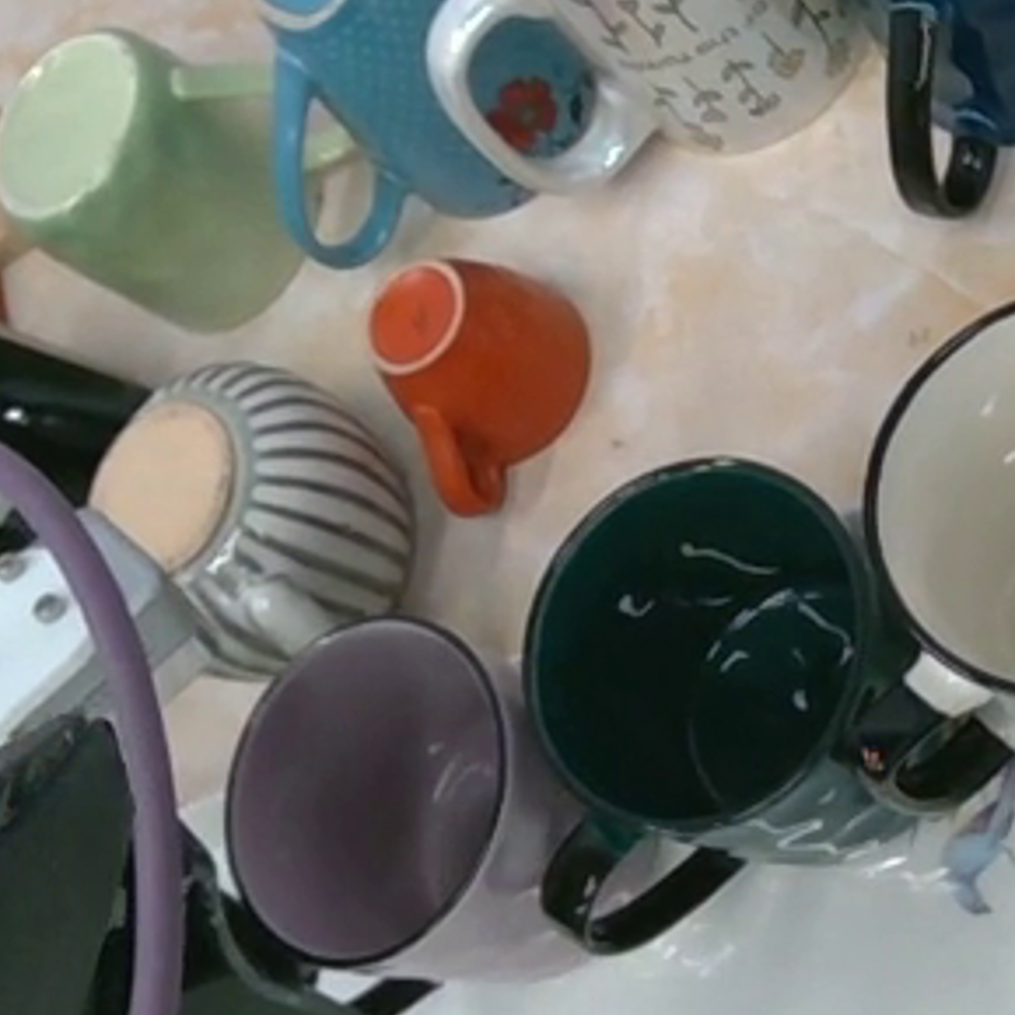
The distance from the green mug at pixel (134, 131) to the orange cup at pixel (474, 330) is 147 millimetres.
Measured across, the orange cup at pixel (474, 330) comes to 64 millimetres.
